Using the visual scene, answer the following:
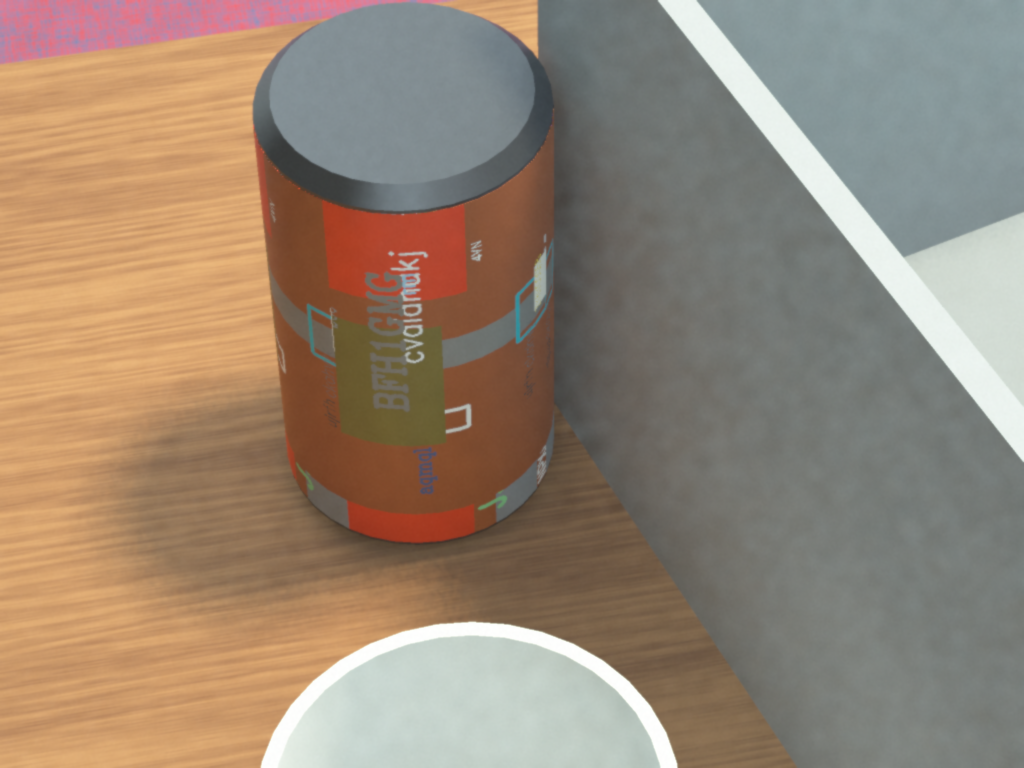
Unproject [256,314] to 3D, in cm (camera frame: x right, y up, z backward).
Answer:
(-6.6, 1.8, -76.7)

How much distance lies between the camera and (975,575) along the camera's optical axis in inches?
21.48

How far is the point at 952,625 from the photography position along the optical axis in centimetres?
56.3

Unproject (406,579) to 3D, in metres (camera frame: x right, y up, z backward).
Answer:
(-0.025, -0.047, -0.709)

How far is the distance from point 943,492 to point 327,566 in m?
0.209

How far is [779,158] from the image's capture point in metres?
0.562

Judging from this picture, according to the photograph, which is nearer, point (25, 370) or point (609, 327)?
point (609, 327)

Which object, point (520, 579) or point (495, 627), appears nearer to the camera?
point (495, 627)

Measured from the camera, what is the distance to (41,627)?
2.300ft

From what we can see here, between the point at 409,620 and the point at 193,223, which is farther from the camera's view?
the point at 193,223

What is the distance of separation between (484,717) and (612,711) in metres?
0.035

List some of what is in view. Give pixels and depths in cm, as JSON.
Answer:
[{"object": "can", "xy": [411, 267], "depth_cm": 63.9}]

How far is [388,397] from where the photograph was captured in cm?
67.1

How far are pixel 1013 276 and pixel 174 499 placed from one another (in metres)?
0.225

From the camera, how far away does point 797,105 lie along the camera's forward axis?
2.332ft

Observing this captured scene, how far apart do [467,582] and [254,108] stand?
0.435 ft

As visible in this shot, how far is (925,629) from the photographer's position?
1.890 ft

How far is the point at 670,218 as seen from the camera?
0.626 m
